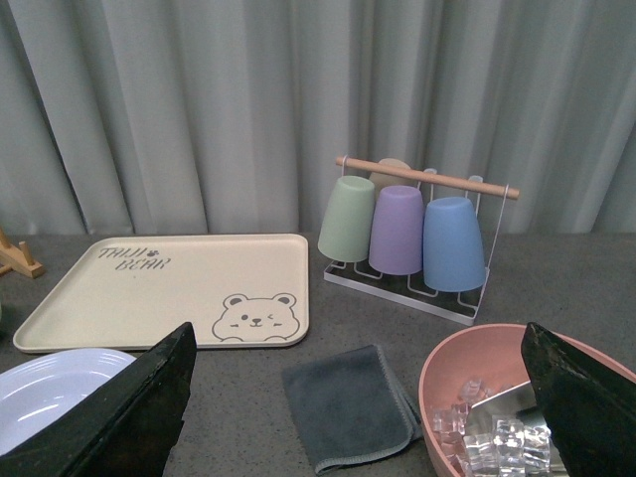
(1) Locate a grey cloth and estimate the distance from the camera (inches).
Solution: (347, 405), 16.5 inches
